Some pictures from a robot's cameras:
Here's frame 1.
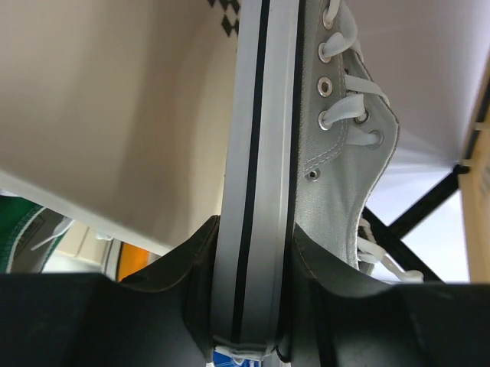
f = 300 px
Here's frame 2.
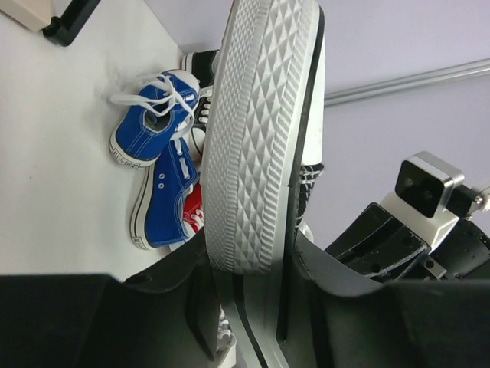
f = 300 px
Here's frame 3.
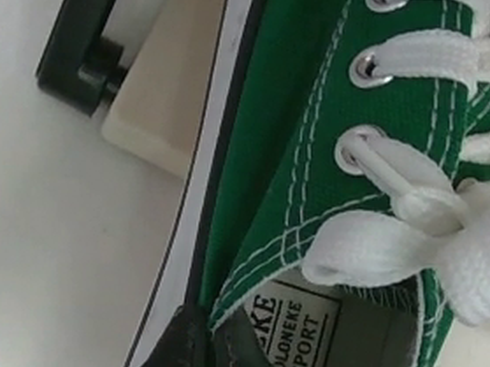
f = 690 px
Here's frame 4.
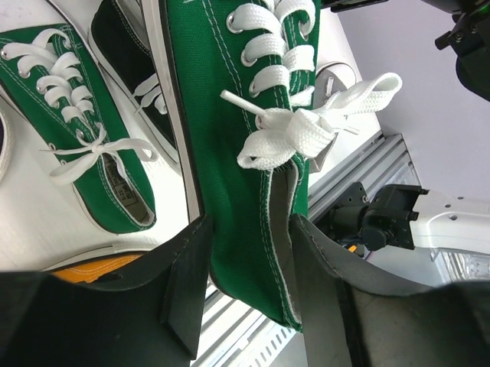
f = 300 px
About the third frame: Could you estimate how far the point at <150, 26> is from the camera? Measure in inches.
Around 9.3 in
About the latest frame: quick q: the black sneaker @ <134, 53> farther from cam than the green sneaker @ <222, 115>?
Yes
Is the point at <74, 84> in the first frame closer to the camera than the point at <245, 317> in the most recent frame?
Yes
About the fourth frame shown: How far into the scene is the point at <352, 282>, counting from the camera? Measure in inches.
Around 2.7 in
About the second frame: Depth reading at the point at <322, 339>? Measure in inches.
Around 2.2 in
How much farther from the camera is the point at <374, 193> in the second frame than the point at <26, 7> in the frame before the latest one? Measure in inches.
21.6 in
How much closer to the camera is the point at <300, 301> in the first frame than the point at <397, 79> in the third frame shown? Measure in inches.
1.3 in
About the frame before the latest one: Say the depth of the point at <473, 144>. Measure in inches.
Around 4.9 in
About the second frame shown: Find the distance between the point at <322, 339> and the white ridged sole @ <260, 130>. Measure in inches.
Around 2.0 in
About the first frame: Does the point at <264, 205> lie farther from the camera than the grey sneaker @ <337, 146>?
No
